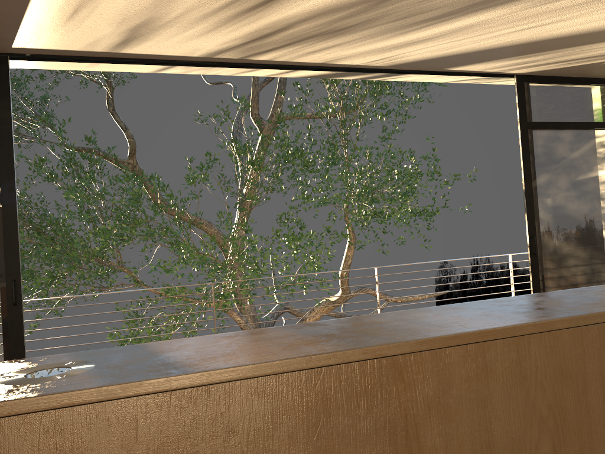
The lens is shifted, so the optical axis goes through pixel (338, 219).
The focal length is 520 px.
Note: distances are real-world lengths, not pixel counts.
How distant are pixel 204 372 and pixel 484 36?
2.96 metres

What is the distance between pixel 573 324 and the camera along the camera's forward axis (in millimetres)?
1008

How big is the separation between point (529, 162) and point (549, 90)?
29.1 inches

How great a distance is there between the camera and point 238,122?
14.9m

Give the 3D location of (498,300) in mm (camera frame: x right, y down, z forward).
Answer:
(390, 199, 1274)

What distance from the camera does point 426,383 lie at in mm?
902

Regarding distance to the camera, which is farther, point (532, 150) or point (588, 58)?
point (532, 150)

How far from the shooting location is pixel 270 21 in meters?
2.74

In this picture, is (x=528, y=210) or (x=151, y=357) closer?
(x=151, y=357)

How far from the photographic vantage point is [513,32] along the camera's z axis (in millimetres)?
3086

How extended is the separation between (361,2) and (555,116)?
314 cm

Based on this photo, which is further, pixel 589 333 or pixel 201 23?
pixel 201 23

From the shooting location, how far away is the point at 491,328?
0.95 metres

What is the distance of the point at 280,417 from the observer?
817 millimetres

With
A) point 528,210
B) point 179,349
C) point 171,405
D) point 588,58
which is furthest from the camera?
point 528,210

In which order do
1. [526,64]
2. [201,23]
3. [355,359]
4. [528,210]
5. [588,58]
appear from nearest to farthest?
1. [355,359]
2. [201,23]
3. [588,58]
4. [526,64]
5. [528,210]

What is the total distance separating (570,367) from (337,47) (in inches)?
112

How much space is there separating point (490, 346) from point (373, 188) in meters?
7.97

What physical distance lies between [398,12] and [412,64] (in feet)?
5.14

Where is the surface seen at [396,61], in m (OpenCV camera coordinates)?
(0.44, -1.20, 3.98)

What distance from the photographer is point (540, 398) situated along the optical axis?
0.98 meters

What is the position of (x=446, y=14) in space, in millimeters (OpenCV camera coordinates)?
(546, -1039, 2652)

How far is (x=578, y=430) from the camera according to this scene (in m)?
1.00
